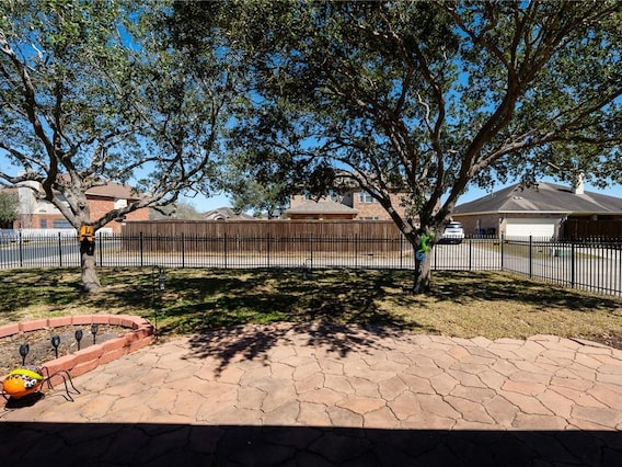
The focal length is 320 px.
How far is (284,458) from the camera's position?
263 centimetres

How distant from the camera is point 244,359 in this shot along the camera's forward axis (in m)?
4.59

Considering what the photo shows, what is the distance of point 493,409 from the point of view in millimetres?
3214

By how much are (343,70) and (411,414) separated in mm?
6487

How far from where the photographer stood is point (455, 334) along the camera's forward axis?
214 inches

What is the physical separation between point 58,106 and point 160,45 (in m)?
2.45

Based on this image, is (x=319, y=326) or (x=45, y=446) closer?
(x=45, y=446)

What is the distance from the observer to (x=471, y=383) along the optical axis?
12.3 ft

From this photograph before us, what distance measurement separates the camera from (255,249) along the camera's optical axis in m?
20.4

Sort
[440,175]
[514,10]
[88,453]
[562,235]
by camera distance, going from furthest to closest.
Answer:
1. [562,235]
2. [440,175]
3. [514,10]
4. [88,453]

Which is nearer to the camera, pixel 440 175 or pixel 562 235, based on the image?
pixel 440 175

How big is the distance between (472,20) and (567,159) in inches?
237

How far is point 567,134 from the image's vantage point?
819 cm

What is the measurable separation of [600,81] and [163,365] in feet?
33.8

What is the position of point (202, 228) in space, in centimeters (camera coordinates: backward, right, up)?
(-2058, -679, 30)

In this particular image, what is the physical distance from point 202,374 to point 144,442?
1.24 meters

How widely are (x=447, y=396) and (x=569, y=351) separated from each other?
264 centimetres

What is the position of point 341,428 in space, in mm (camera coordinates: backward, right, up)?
(-2992, 286, -1809)

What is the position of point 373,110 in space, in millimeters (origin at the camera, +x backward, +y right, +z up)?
(-8003, 1589, 3076)

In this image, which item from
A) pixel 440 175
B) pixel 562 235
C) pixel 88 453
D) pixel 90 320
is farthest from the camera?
pixel 562 235

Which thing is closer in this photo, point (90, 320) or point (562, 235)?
point (90, 320)

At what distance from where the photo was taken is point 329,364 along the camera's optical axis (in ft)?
14.3

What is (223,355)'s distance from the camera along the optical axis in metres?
4.72
